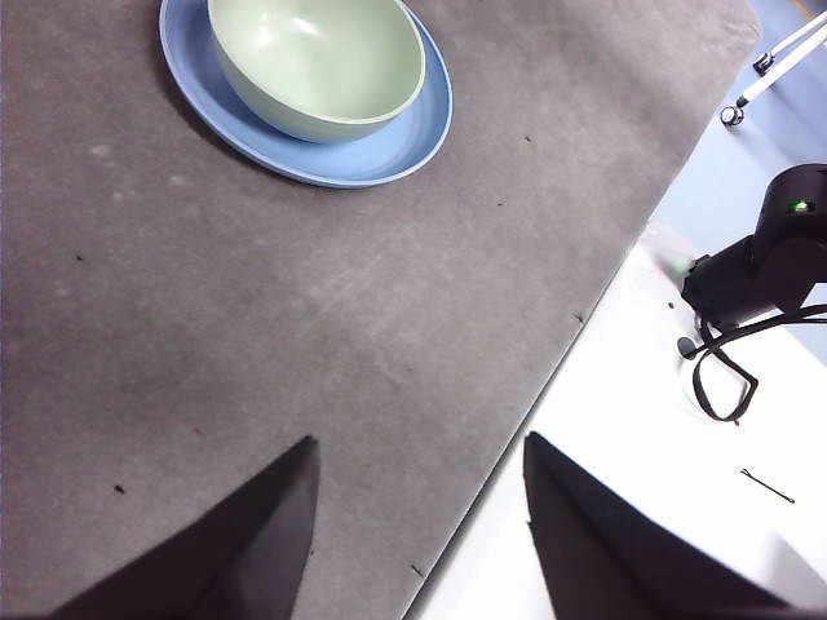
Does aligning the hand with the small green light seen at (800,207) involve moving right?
yes
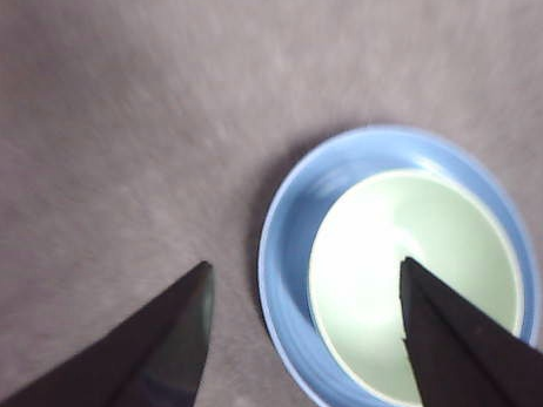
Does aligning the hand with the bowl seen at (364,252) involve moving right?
yes
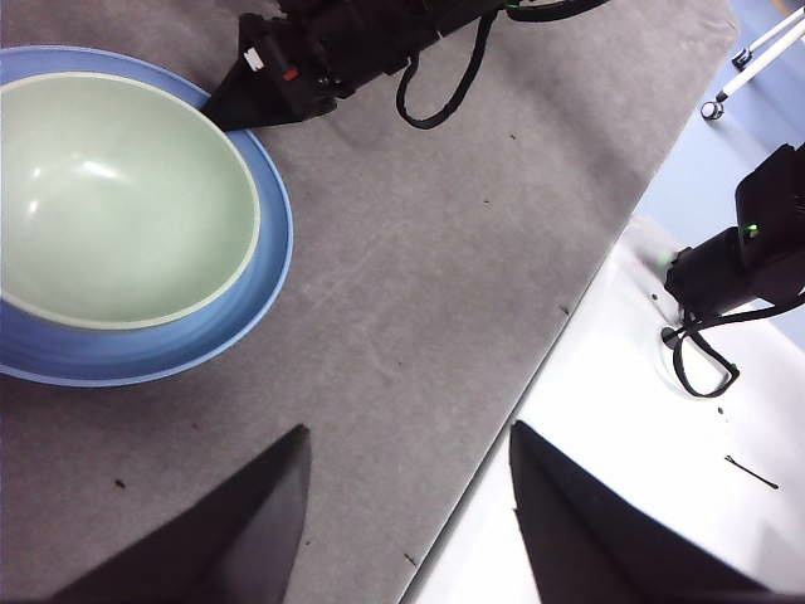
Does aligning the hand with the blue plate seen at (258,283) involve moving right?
no
